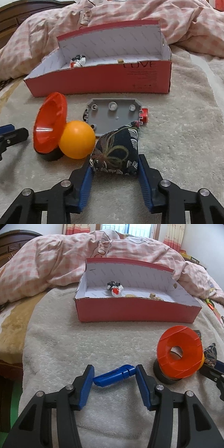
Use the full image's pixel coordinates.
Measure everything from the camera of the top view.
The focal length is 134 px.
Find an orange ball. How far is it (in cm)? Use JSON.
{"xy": [77, 139], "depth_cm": 11.8}
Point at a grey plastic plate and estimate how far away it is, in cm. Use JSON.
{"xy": [114, 117], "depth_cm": 15.4}
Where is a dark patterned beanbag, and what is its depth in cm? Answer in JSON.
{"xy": [116, 149], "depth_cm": 10.0}
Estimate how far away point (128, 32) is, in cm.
26.0
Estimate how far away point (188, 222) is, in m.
0.08
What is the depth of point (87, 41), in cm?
29.5
